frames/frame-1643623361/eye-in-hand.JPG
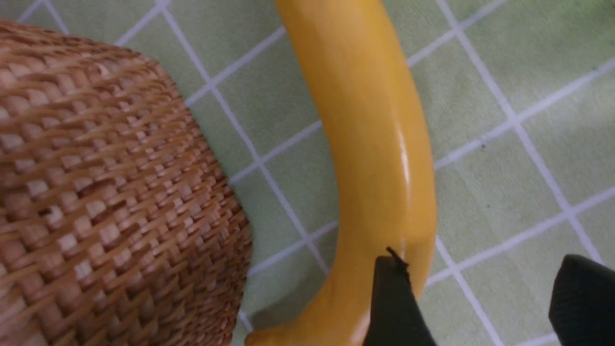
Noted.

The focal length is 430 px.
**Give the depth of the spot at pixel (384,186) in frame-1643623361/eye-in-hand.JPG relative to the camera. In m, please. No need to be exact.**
Looking through the camera, the spot at pixel (384,186) in frame-1643623361/eye-in-hand.JPG is about 0.13 metres away.

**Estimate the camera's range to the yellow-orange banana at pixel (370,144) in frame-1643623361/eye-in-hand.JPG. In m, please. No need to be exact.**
From where the picture was taken, the yellow-orange banana at pixel (370,144) in frame-1643623361/eye-in-hand.JPG is about 0.13 metres away.

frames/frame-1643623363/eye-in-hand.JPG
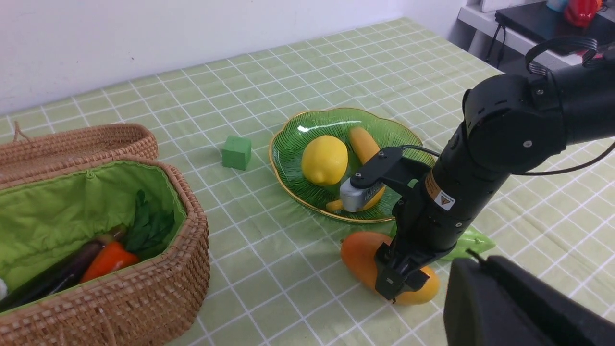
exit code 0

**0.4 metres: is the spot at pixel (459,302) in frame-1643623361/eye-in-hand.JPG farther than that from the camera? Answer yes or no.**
no

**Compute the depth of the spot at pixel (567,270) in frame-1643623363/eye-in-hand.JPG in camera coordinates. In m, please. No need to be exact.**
The estimated depth of the spot at pixel (567,270) in frame-1643623363/eye-in-hand.JPG from the camera is 0.59 metres.

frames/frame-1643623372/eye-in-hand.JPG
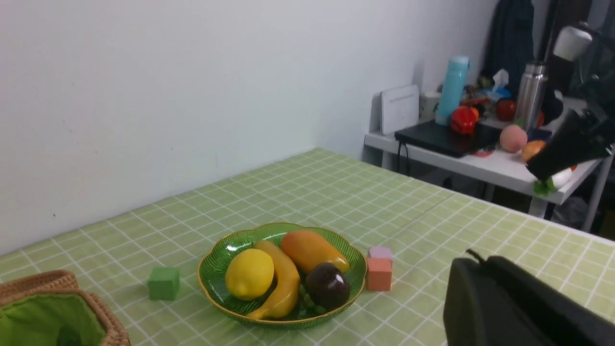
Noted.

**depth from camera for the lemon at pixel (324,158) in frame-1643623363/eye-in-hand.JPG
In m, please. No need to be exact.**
From where the picture was taken, the lemon at pixel (324,158) in frame-1643623363/eye-in-hand.JPG is about 0.59 metres away.

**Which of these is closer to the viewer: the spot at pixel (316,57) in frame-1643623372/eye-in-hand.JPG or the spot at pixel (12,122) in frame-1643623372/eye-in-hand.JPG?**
Comparing the spot at pixel (316,57) in frame-1643623372/eye-in-hand.JPG and the spot at pixel (12,122) in frame-1643623372/eye-in-hand.JPG, the smaller distance from the camera belongs to the spot at pixel (12,122) in frame-1643623372/eye-in-hand.JPG.

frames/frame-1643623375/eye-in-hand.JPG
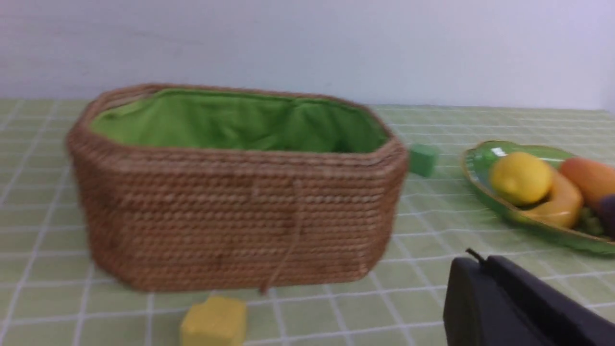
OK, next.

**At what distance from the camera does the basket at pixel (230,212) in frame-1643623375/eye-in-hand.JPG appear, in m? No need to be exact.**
Seen from the camera, the basket at pixel (230,212) in frame-1643623375/eye-in-hand.JPG lies at a depth of 0.30 metres.

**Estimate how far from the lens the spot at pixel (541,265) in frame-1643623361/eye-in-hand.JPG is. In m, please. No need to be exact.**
The camera sees the spot at pixel (541,265) in frame-1643623361/eye-in-hand.JPG at a depth of 0.17 metres.

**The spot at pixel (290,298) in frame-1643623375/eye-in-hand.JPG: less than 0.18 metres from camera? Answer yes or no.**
no

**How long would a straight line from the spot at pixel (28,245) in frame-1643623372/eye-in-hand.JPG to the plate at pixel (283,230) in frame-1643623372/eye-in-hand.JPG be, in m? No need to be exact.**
The distance of the spot at pixel (28,245) in frame-1643623372/eye-in-hand.JPG from the plate at pixel (283,230) in frame-1643623372/eye-in-hand.JPG is about 0.43 metres.

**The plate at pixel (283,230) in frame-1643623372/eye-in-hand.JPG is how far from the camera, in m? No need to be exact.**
The estimated depth of the plate at pixel (283,230) in frame-1643623372/eye-in-hand.JPG from the camera is 0.74 metres.

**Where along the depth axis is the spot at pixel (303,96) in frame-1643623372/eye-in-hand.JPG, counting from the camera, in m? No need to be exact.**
The spot at pixel (303,96) in frame-1643623372/eye-in-hand.JPG appears at a camera distance of 1.13 metres.

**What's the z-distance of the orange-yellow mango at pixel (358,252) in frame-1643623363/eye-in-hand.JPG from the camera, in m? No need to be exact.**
The depth of the orange-yellow mango at pixel (358,252) in frame-1643623363/eye-in-hand.JPG is 0.50 metres.

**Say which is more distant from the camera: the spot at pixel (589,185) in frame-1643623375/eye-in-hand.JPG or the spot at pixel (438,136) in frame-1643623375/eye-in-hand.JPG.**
Checking the spot at pixel (589,185) in frame-1643623375/eye-in-hand.JPG against the spot at pixel (438,136) in frame-1643623375/eye-in-hand.JPG, the farther from the camera turns out to be the spot at pixel (438,136) in frame-1643623375/eye-in-hand.JPG.

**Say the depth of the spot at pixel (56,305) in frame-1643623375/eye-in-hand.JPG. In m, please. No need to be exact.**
The spot at pixel (56,305) in frame-1643623375/eye-in-hand.JPG lies at roughly 0.31 metres from the camera.

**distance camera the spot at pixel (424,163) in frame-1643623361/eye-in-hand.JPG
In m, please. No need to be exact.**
The distance between the lens and the spot at pixel (424,163) in frame-1643623361/eye-in-hand.JPG is 0.13 metres.

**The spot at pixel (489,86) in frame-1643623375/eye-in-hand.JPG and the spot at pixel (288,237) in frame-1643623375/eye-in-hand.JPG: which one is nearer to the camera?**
From the camera's viewpoint, the closer of the spot at pixel (489,86) in frame-1643623375/eye-in-hand.JPG and the spot at pixel (288,237) in frame-1643623375/eye-in-hand.JPG is the spot at pixel (288,237) in frame-1643623375/eye-in-hand.JPG.

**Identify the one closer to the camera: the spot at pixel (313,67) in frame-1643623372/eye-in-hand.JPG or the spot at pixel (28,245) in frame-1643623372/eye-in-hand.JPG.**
Of the spot at pixel (313,67) in frame-1643623372/eye-in-hand.JPG and the spot at pixel (28,245) in frame-1643623372/eye-in-hand.JPG, the one in front from the camera's view is the spot at pixel (28,245) in frame-1643623372/eye-in-hand.JPG.

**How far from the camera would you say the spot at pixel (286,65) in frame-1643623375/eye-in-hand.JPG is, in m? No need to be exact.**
Along the camera's viewing axis, the spot at pixel (286,65) in frame-1643623375/eye-in-hand.JPG is 0.78 metres out.

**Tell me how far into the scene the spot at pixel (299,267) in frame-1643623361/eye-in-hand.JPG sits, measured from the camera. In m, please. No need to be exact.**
Measured from the camera, the spot at pixel (299,267) in frame-1643623361/eye-in-hand.JPG is 0.19 metres away.

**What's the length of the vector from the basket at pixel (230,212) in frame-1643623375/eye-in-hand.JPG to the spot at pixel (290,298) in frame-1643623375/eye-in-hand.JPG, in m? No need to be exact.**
The real-world distance between the basket at pixel (230,212) in frame-1643623375/eye-in-hand.JPG and the spot at pixel (290,298) in frame-1643623375/eye-in-hand.JPG is approximately 0.10 metres.

